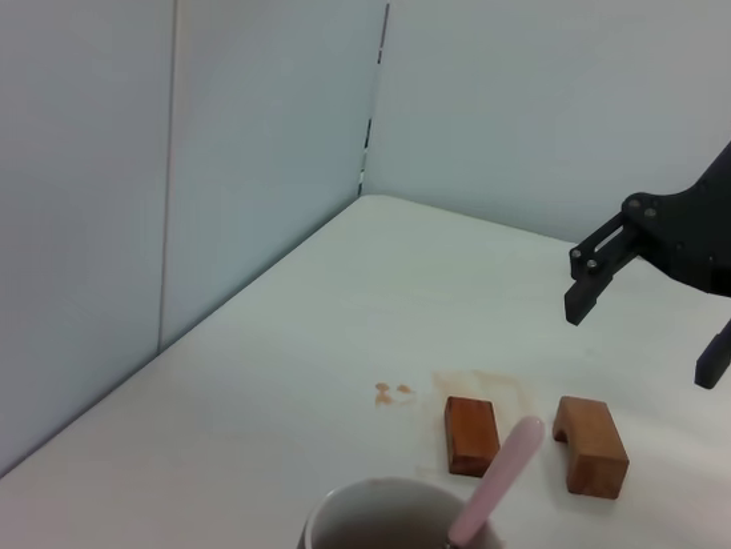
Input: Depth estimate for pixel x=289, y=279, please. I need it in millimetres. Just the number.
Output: 681
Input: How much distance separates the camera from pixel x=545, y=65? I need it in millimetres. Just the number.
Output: 773
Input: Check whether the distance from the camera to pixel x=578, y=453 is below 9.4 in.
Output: no
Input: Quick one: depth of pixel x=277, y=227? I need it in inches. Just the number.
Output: 27.1
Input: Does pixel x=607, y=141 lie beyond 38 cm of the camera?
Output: yes
